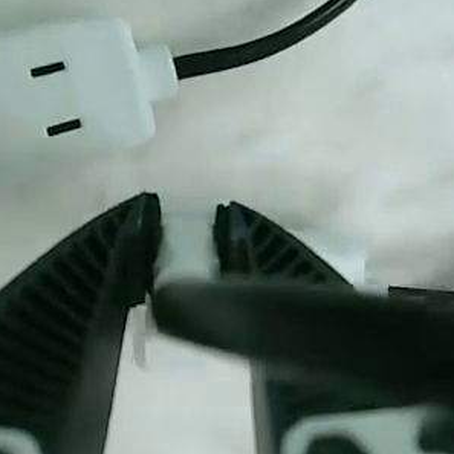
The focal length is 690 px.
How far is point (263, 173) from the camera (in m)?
0.16
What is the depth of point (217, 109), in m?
0.16
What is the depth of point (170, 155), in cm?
15.5
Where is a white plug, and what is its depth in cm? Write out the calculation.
Position in the image: (8, 103)
Opposite edges: (21, 31), (53, 157)
Apparent size = √((53 - 21)² + (157 - 31)²) = 130 px
True size ≈ 2.5 cm
Depth = focal length × true size / apparent size = 690 × 2.5 / 130 = 13.3 cm
